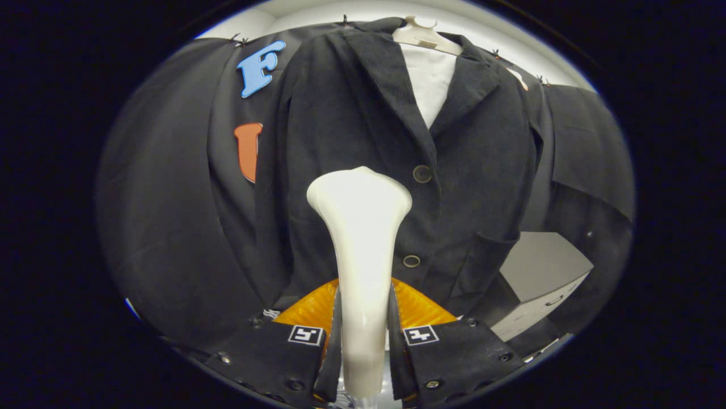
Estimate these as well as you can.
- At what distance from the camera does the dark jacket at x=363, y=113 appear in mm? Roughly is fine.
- 178 millimetres.
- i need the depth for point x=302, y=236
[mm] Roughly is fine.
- 213 millimetres.
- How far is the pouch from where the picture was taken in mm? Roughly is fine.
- Pouch not visible.
